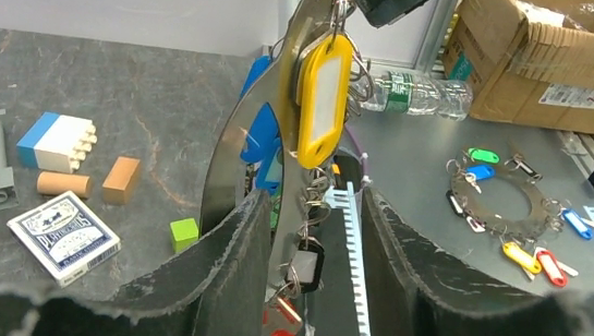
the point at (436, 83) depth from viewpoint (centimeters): 72
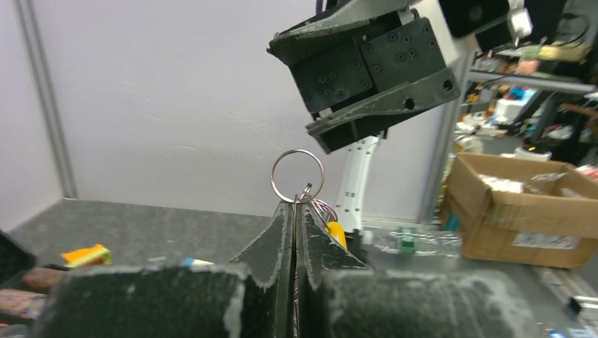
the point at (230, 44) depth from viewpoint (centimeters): 75
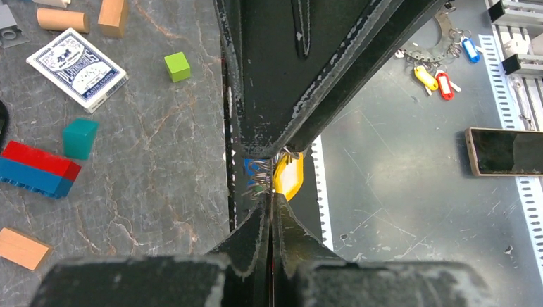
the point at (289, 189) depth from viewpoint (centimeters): 17
